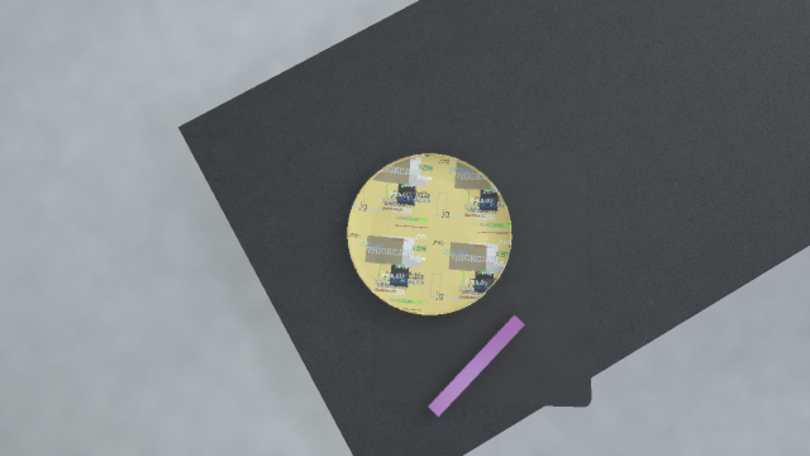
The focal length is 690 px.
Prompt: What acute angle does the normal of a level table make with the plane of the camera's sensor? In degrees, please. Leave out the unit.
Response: 78

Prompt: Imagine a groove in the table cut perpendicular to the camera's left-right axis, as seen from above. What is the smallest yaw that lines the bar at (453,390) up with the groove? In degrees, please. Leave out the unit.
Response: 45

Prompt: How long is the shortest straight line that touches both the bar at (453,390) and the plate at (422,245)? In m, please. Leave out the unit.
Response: 0.048

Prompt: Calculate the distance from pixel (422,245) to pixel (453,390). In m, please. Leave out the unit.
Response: 0.205

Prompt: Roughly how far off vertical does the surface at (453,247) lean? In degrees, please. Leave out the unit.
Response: 90

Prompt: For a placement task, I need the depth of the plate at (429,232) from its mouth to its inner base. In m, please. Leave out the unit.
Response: 0.015

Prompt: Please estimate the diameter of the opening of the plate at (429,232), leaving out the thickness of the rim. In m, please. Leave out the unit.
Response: 0.228

